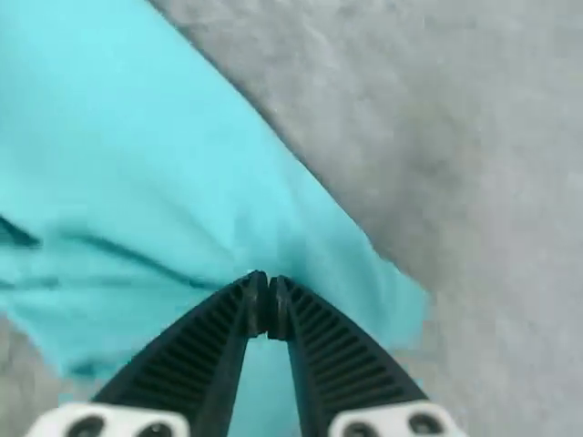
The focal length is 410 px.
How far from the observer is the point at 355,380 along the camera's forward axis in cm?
8.8

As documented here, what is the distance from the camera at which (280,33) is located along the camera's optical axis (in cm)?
18.7

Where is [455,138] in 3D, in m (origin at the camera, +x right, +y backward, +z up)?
(0.092, -0.227, 0.041)

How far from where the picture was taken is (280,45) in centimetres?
18.8

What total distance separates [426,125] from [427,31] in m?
0.046

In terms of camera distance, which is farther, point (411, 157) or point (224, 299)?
point (411, 157)

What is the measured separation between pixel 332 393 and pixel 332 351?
0.012m

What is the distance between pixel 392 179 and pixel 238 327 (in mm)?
139

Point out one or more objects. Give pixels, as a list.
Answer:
- teal shirt (119, 155)

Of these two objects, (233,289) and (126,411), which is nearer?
(126,411)

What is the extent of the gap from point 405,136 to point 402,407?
0.165 metres

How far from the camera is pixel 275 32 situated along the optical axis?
0.610ft

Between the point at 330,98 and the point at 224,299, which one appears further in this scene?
the point at 330,98

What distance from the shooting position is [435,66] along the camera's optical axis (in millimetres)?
215

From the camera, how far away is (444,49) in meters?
0.215

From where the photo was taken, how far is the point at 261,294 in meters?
0.126

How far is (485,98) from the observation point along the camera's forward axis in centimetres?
22.8

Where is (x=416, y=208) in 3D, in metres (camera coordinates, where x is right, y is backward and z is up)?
(0.071, -0.226, 0.004)
